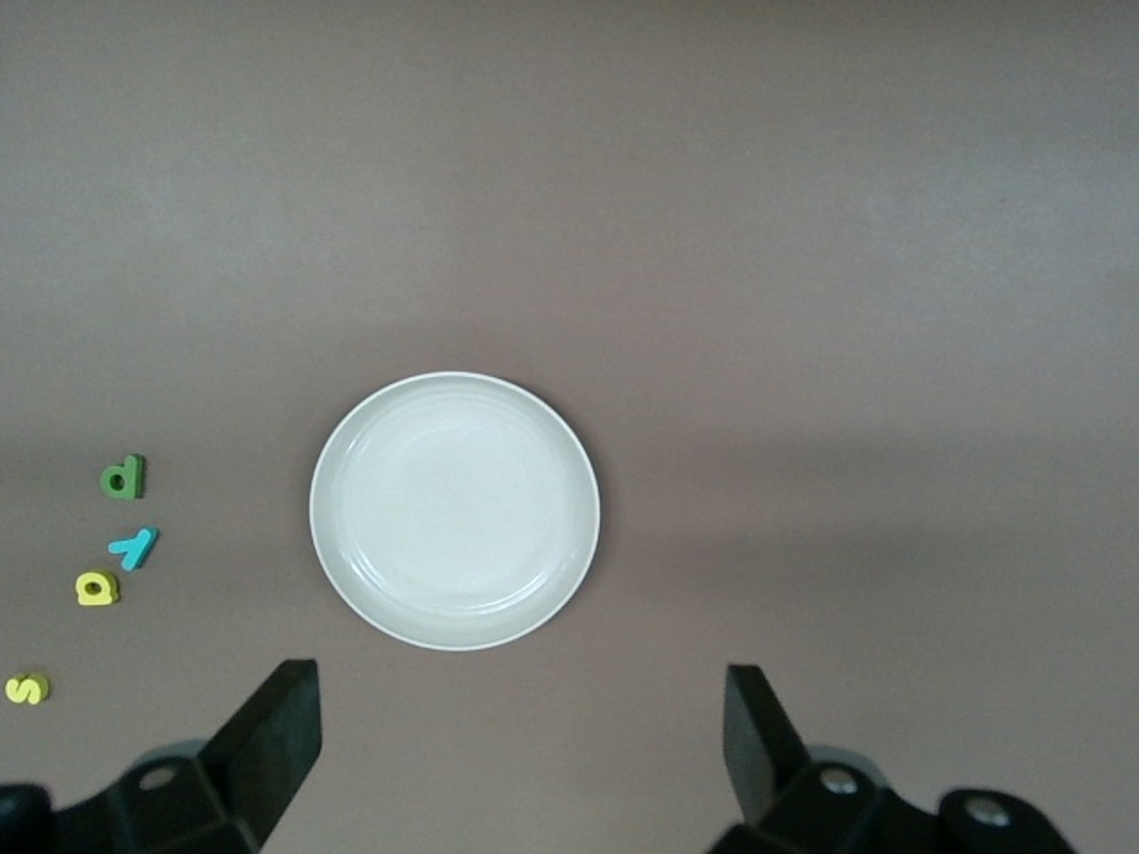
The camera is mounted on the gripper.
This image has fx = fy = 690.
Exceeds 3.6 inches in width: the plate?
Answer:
Yep
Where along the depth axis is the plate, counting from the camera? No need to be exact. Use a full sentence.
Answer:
In this image, the depth of the plate is roughly 19 inches.
